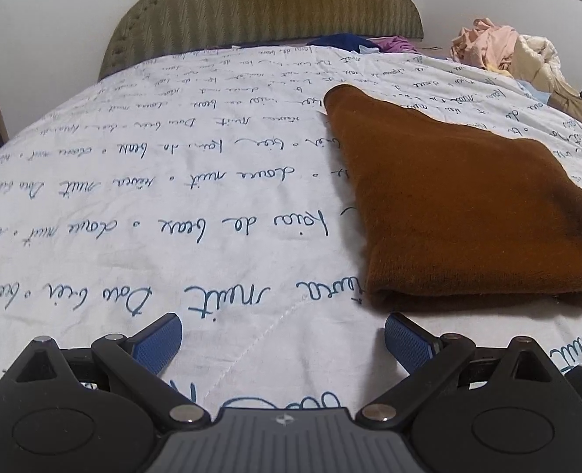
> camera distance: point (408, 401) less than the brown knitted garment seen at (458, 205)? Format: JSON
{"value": true}
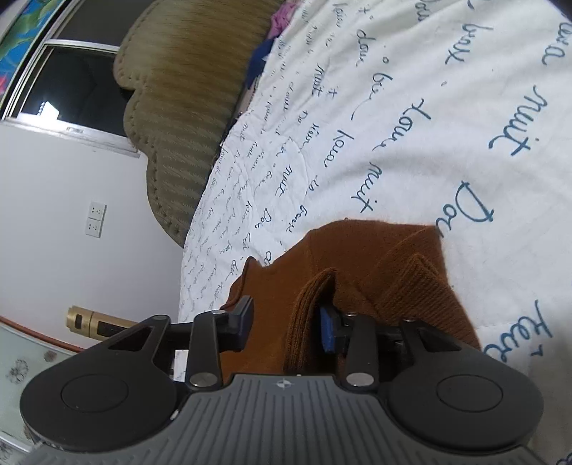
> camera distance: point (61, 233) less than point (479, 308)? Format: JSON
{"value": false}
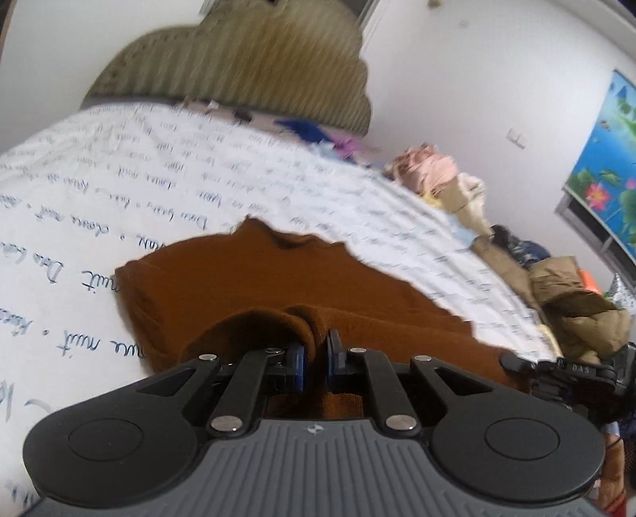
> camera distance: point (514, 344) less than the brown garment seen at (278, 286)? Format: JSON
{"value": false}
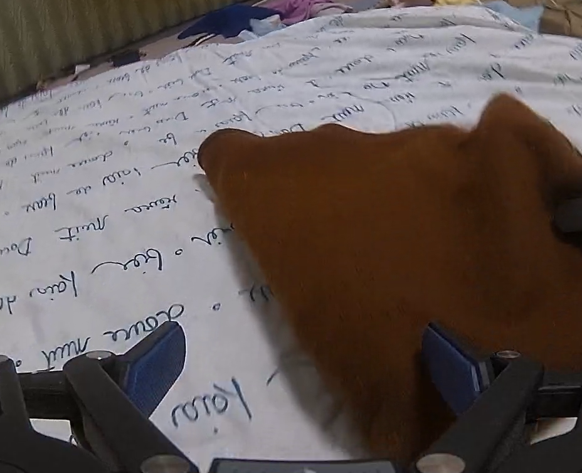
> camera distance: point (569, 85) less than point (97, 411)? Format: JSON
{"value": false}
